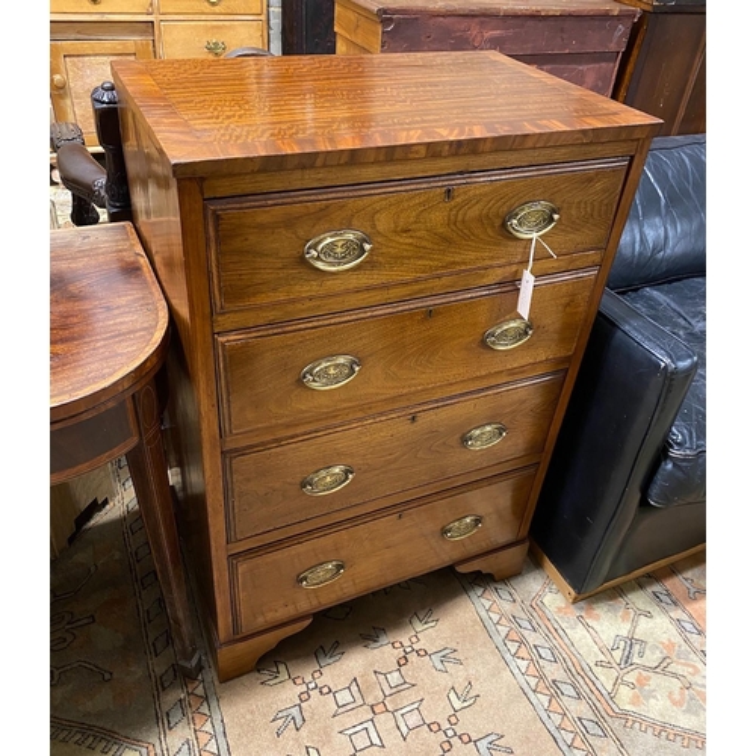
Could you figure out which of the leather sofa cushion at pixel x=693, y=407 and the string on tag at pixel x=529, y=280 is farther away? The leather sofa cushion.
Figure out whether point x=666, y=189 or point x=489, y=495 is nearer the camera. Point x=489, y=495.
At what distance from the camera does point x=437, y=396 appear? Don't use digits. One hundred sixty-three centimetres.
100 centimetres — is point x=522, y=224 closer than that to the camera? No.
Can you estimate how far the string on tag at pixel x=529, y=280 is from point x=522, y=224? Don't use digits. Nine centimetres.
